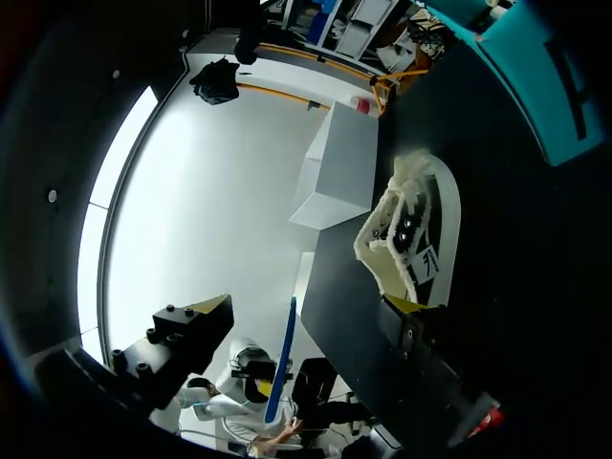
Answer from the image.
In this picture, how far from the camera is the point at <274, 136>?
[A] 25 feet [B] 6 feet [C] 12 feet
B
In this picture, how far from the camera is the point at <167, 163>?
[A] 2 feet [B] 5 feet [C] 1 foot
B
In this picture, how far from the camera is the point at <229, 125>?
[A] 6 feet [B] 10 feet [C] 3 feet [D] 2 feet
A
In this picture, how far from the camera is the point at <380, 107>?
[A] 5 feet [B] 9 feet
A
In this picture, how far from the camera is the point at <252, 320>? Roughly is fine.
5 feet
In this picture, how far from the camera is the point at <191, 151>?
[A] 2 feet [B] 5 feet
B
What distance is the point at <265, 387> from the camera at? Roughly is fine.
1 foot
